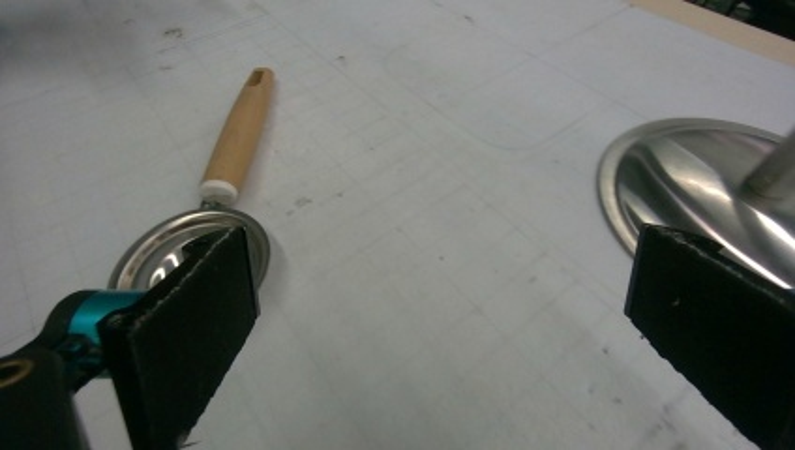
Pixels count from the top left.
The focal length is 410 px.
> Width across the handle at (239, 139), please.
approx. 0.022 m
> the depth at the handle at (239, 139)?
approx. 0.235 m
